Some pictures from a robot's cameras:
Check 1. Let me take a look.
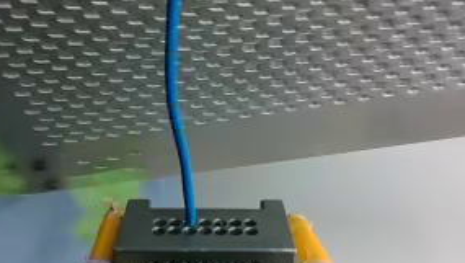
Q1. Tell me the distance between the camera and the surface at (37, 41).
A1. Roughly 0.360 m from the viewpoint.

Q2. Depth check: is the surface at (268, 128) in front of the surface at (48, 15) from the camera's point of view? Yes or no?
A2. no

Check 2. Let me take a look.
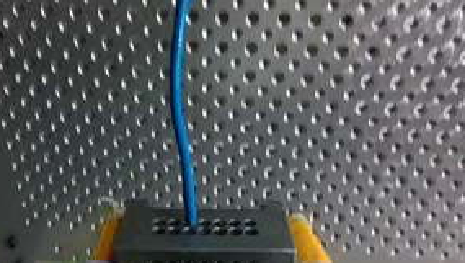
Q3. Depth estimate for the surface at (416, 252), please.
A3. It's about 0.403 m away.

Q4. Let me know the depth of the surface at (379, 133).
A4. Somewhere near 0.354 m.

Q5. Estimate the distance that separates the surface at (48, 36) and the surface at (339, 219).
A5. roughly 0.260 m

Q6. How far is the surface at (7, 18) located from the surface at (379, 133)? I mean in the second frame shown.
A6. Approximately 0.269 m.

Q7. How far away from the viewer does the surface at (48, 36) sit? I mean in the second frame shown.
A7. Its depth is about 0.337 m.

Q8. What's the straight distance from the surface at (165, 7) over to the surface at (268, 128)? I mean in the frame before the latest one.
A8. 0.140 m

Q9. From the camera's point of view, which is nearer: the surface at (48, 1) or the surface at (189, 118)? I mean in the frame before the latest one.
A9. The surface at (48, 1) is closest.

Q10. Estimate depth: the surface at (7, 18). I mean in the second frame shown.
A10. Roughly 0.330 m from the viewpoint.

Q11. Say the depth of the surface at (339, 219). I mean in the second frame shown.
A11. The depth is 0.396 m.

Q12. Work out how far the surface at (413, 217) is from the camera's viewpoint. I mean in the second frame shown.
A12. 0.387 m or so.

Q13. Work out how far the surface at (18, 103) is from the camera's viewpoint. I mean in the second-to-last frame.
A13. Estimated at 0.398 m.

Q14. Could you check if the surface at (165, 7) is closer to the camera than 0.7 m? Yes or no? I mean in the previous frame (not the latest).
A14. yes

